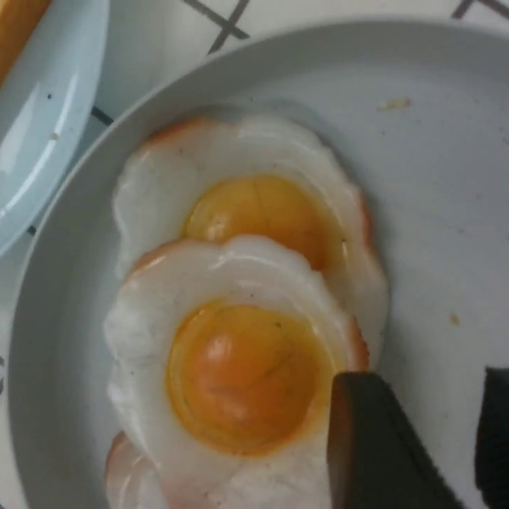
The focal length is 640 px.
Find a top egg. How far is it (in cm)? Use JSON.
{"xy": [246, 375], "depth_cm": 15.4}
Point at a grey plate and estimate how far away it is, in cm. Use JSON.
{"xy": [486, 176], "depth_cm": 15.9}
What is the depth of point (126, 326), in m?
0.171
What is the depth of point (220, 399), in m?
0.157
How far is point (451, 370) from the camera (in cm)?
16.4
